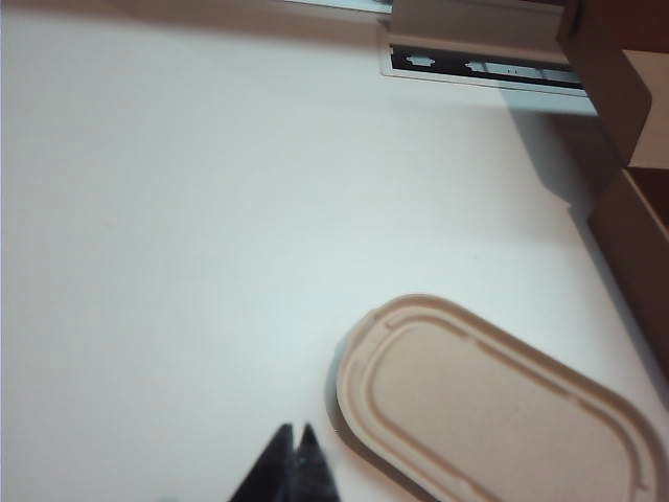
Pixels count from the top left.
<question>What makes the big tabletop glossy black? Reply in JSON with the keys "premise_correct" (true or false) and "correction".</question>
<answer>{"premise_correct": false, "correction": "The tabletop is not glossy black; it is a pale, whitish surface."}</answer>
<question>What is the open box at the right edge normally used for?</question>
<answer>Storing or shipping items</answer>
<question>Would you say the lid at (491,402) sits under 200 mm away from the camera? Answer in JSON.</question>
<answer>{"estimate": false}</answer>
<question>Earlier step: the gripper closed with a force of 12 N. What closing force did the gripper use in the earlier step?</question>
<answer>12 N</answer>
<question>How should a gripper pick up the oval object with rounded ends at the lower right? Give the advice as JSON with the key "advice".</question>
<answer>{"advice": "Grip it gently by its raised rim and lift it level, without squeezing hard enough to bend it."}</answer>
